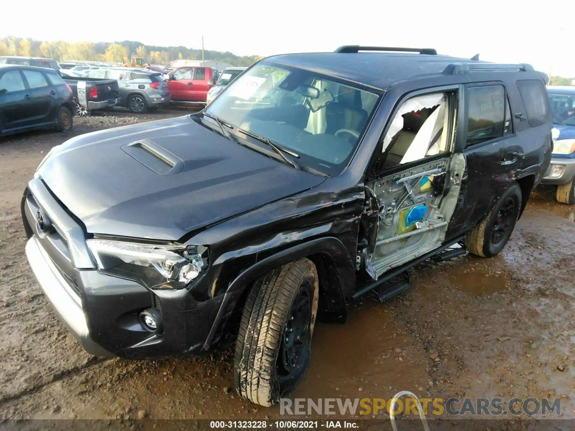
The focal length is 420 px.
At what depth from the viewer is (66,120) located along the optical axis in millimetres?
10141

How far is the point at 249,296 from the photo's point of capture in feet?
7.72

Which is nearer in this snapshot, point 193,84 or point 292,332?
point 292,332

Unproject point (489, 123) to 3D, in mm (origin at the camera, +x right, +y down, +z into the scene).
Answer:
(1865, -854, 3918)

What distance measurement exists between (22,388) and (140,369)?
654 mm

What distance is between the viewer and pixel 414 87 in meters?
3.08

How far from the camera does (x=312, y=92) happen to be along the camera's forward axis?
10.6ft

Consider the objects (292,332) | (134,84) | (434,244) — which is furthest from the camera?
(134,84)

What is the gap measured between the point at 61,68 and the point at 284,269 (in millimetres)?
21066

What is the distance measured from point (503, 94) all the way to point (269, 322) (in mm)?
3338

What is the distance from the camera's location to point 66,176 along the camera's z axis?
2514 millimetres

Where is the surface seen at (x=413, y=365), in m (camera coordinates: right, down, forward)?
(0.92, 1.09, 3.09)

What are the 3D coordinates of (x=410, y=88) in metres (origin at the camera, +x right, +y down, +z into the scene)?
(0.89, -0.92, 3.05)

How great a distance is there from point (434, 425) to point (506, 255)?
3.22 m

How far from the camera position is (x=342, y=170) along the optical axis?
2.69 meters

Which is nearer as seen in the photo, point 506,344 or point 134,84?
point 506,344

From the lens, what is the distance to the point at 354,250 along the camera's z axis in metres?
2.76

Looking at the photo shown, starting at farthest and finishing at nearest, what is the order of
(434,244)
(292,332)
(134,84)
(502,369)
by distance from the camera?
(134,84)
(434,244)
(502,369)
(292,332)

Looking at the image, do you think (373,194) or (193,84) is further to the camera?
(193,84)

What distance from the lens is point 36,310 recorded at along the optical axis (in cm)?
318

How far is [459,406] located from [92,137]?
3.18 metres

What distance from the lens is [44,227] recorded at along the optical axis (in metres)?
2.39

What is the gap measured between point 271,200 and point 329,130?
37.0 inches
